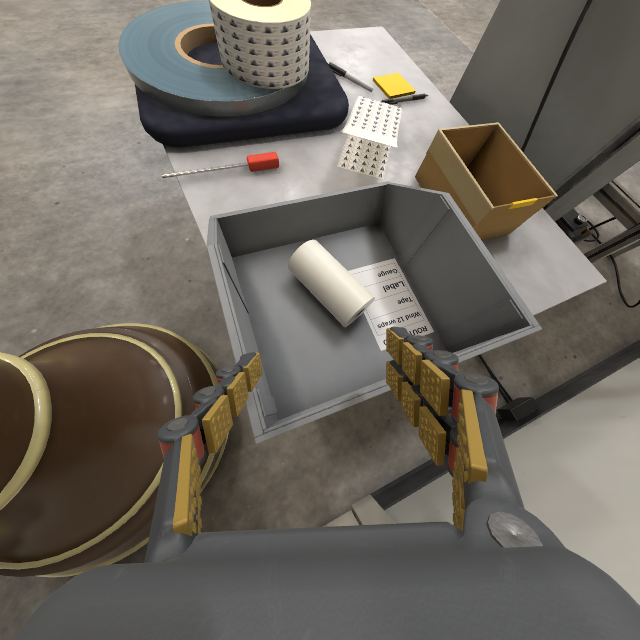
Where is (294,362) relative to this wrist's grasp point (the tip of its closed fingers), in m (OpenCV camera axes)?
(-0.040, 0.030, 0.189)

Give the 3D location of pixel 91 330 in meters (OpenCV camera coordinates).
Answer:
(-0.555, 0.026, 0.577)

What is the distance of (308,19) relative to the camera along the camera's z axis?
1.439 ft

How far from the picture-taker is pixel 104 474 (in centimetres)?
41.9

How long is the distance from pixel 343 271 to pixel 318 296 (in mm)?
52

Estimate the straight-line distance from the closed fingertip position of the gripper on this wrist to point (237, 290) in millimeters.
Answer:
186

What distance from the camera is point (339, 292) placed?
0.335 meters

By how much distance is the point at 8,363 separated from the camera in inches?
13.15

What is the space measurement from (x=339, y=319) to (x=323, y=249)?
110mm

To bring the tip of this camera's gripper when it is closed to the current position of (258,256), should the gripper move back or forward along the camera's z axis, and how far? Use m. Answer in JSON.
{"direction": "forward", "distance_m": 0.246}

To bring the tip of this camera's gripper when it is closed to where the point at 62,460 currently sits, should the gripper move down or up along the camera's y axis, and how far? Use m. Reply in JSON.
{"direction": "down", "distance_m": 0.175}

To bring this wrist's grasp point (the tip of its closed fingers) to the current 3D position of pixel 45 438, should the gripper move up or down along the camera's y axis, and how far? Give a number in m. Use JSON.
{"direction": "down", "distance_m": 0.126}

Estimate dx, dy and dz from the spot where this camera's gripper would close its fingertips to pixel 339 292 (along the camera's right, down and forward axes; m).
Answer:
(0.025, -0.072, 0.170)

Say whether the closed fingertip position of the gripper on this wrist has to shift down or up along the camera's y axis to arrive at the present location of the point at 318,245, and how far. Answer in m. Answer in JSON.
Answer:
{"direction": "up", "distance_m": 0.147}

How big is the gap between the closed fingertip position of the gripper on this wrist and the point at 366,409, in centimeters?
66.7

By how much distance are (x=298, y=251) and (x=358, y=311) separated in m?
0.126

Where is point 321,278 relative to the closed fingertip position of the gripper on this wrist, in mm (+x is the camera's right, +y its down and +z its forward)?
(0, -93, 177)

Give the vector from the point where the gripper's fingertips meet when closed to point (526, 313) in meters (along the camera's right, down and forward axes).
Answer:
(0.219, -0.040, 0.089)

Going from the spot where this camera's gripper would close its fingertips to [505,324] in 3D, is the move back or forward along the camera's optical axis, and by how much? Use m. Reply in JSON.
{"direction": "forward", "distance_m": 0.109}

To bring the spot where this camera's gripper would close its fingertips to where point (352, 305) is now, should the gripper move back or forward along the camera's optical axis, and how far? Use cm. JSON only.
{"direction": "forward", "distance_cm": 16.5}
